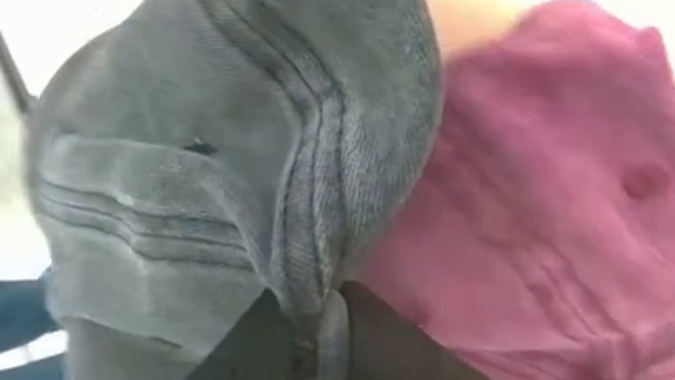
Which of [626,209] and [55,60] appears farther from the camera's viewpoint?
[55,60]

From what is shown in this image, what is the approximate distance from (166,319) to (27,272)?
78.35 inches

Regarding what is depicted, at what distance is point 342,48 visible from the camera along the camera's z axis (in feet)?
0.38

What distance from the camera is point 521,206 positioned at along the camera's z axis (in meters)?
0.15

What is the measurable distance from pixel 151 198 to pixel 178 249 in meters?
0.01

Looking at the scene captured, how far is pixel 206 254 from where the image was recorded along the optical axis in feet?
0.39

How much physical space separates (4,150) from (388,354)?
200.8 centimetres

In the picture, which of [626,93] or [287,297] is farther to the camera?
[626,93]

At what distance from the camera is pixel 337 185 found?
0.11 meters

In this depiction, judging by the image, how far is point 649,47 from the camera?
0.15 m

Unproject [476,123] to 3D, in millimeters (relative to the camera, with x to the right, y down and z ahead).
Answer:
(37, -18, 153)

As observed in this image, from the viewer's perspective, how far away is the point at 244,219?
11.2 cm

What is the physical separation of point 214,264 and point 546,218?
90 millimetres

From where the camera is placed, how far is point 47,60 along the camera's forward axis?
274 millimetres

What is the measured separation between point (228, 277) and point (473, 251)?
7.3 cm

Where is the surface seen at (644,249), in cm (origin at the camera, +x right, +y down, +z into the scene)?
(7.9, 1.6, 15.2)

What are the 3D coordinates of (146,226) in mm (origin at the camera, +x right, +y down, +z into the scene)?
(-46, 9, 123)

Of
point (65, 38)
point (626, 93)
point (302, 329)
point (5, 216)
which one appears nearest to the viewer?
point (302, 329)

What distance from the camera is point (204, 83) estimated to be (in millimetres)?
120

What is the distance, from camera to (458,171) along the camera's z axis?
0.15 meters

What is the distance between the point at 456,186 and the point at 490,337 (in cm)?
4.2

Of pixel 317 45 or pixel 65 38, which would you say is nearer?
pixel 317 45

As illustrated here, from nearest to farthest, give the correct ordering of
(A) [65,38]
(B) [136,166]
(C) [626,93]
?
1. (B) [136,166]
2. (C) [626,93]
3. (A) [65,38]
